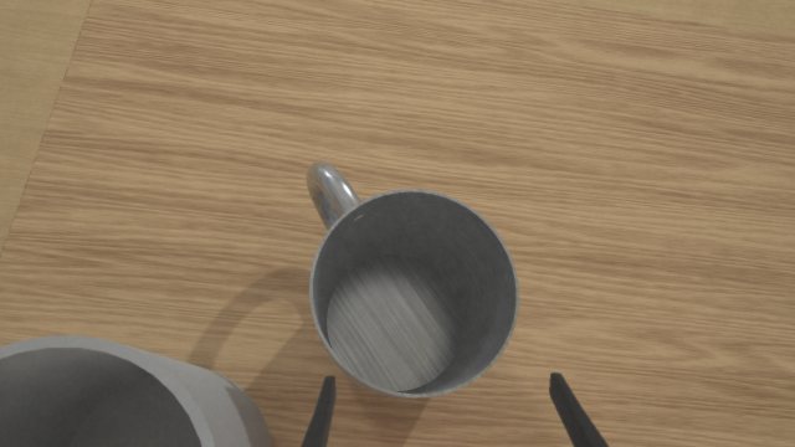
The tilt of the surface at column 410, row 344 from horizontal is 0 degrees.
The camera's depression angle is 70 degrees.
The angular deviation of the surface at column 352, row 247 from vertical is 3 degrees.
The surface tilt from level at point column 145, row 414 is 0 degrees.
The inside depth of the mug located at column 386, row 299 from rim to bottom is 7.0 cm.
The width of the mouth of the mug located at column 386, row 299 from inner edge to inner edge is 6.8 cm.
